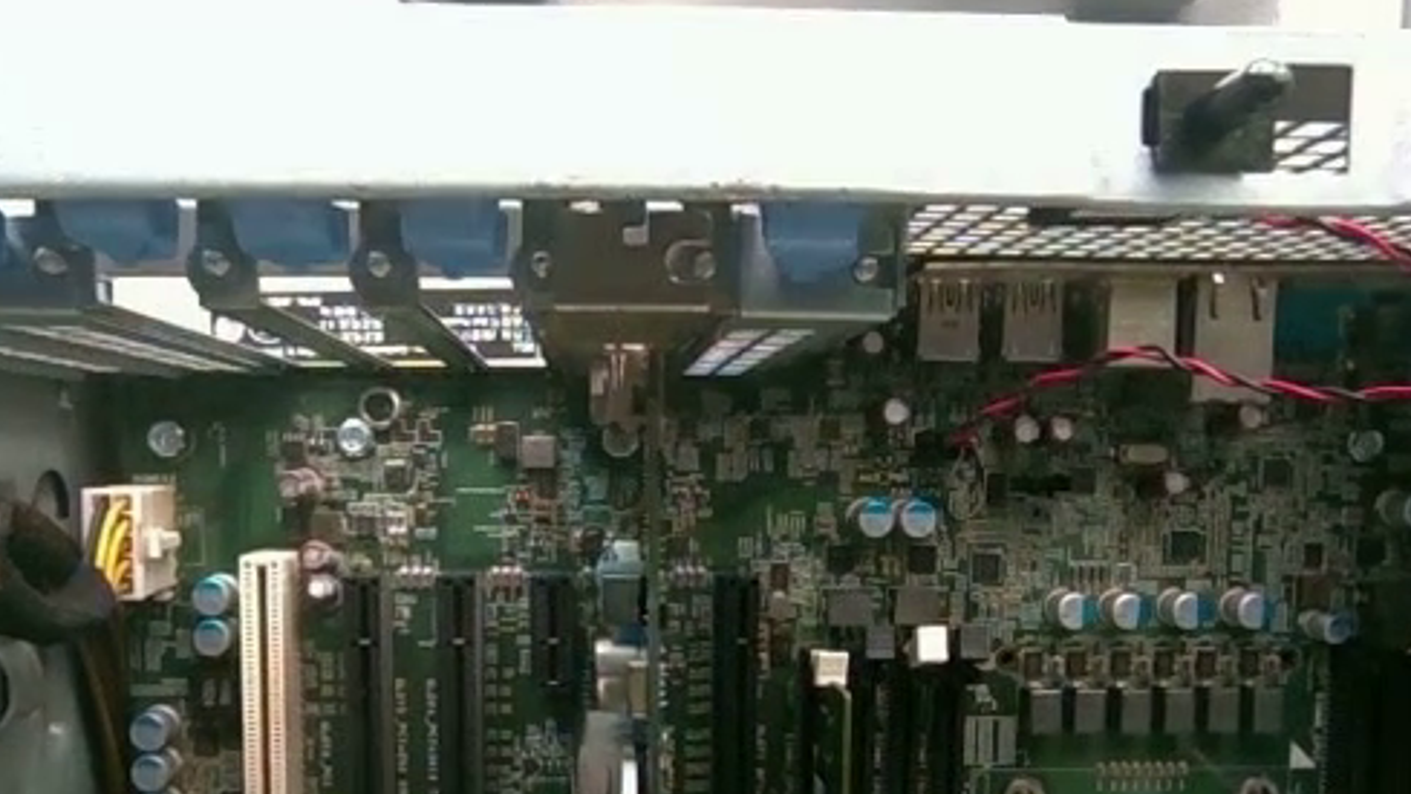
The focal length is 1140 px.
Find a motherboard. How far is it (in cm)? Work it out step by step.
Position in the image: (904, 639)
Endpoints: (132, 655), (1326, 696)
Size in pixels = √((1326 - 132)² + (696 - 655)²) = 1195 px
Physical size ≈ 27.4 cm
Depth = focal length · physical size / size in pixels = 1140 · 27.4 / 1195 = 26.1 cm
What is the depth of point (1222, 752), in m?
0.262
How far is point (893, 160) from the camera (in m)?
0.103
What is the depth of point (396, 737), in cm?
25.6
